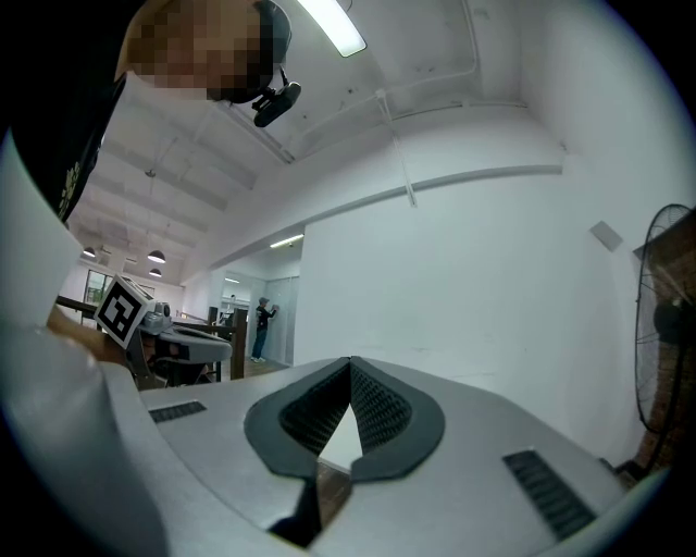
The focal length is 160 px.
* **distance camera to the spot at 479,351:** 69 cm
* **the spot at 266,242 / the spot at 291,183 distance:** 85 cm
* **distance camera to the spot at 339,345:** 110 cm
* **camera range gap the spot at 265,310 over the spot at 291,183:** 231 cm
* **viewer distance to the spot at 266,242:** 200 cm
